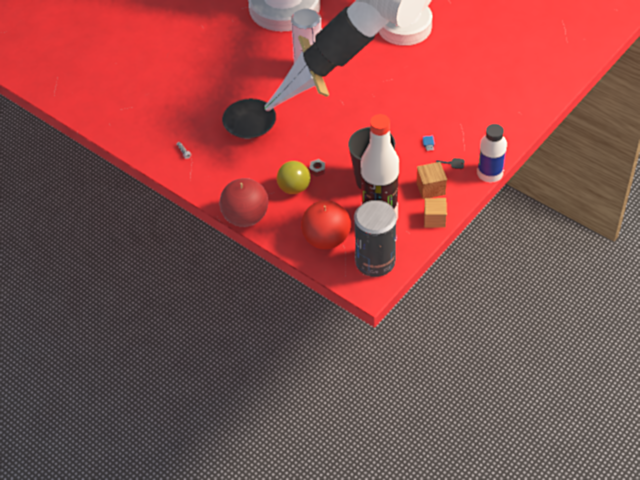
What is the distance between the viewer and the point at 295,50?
2.222 meters

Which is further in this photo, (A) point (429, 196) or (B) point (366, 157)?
(A) point (429, 196)

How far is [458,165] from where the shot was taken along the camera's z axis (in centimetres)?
212.4

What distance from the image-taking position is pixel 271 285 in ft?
9.682

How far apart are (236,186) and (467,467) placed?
37.79 inches

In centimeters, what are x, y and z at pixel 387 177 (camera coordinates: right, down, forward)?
(10.7, -9.9, 194.4)

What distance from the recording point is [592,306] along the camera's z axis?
2881mm

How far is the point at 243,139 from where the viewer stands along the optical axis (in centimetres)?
218.4

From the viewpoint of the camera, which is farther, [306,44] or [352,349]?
[352,349]

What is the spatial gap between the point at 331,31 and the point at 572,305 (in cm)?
118.3

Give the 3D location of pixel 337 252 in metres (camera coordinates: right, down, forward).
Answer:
(0.029, 0.021, 2.020)

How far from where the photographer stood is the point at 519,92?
223.2 centimetres

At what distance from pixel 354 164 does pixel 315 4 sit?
1.475ft

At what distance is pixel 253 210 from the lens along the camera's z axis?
79.15 inches

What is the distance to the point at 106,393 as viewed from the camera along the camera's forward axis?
109.46 inches

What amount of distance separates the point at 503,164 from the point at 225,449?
3.237 feet

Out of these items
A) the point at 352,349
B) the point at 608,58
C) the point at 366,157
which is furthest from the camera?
the point at 352,349
